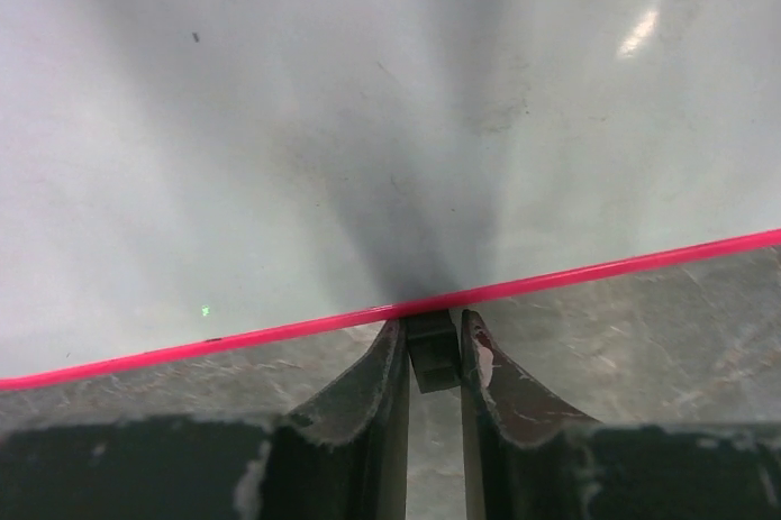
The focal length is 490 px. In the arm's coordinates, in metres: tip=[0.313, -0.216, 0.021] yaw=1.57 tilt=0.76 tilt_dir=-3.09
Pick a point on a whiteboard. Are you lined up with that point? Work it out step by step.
Whiteboard: pixel (257, 161)
Where the gripper would land if it went straight down: (436, 325)
Offset right in the image ≈ -0.032 m
Offset up in the image ≈ 0.045 m
Image right, in the arm's axes = (cos(yaw), sin(yaw)) = (cos(1.57), sin(1.57)) = (0.001, 1.000)
Image up, in the arm's axes = (-sin(yaw), cos(yaw)) = (-1.000, 0.001)
Move = offset right × image right + offset up × image up = -0.032 × (0.001, 1.000) + 0.045 × (-1.000, 0.001) = (-0.045, -0.032) m
Goal = tip + move = (0.313, -0.216) + (-0.045, -0.032) = (0.268, -0.248) m
Distance to move = √((-0.045)² + (-0.032)²) = 0.055 m
Lined up (within 0.02 m)? 0.055 ≥ 0.02, so no
